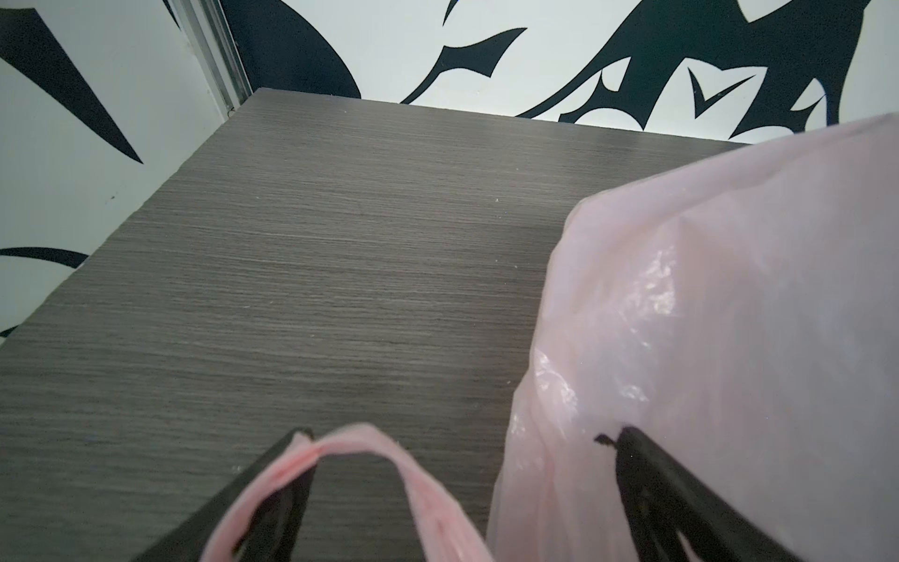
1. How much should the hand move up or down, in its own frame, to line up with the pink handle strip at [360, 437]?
45 mm down
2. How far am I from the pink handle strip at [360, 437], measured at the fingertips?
74 mm
